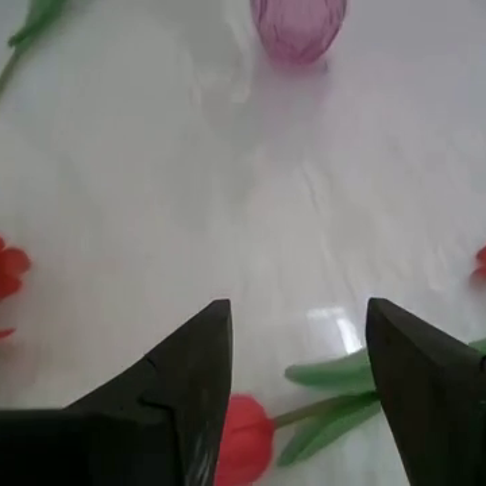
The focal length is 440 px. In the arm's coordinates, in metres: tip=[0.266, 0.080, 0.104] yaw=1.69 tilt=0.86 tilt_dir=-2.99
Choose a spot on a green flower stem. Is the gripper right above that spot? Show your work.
Green flower stem: pixel (326, 405)
Going straight down, the gripper lands at: (289, 396)
Error right in the image ≈ 0.017 m
Error up in the image ≈ -0.005 m
Image right, in the arm's axes = (cos(yaw), sin(yaw)) = (cos(1.69), sin(1.69)) = (-0.119, 0.993)
Image up, in the arm's axes = (-sin(yaw), cos(yaw)) = (-0.993, -0.119)
Move = error right × image right + error up × image up = 0.017 × (-0.119, 0.993) + (-0.005) × (-0.993, -0.119) = (0.003, 0.017) m
Goal = tip + move = (0.266, 0.080) + (0.003, 0.017) = (0.269, 0.097) m
Length of the move = √(0.003² + 0.017²) = 0.017 m
Lined up (within 0.02 m)? 0.017 < 0.02, so yes
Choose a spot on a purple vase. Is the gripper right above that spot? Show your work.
Purple vase: pixel (299, 24)
Going straight down, the gripper lands at: (289, 396)
Error right in the image ≈ 0.012 m
Error up in the image ≈ 0.200 m
Image right, in the arm's axes = (cos(yaw), sin(yaw)) = (cos(1.69), sin(1.69)) = (-0.119, 0.993)
Image up, in the arm's axes = (-sin(yaw), cos(yaw)) = (-0.993, -0.119)
Move = error right × image right + error up × image up = 0.012 × (-0.119, 0.993) + 0.200 × (-0.993, -0.119) = (-0.200, -0.012) m
Goal = tip + move = (0.266, 0.080) + (-0.200, -0.012) = (0.066, 0.068) m
Length of the move = √((-0.200)² + (-0.012)²) = 0.200 m
Lined up (within 0.02 m)? 0.200 ≥ 0.02, so no
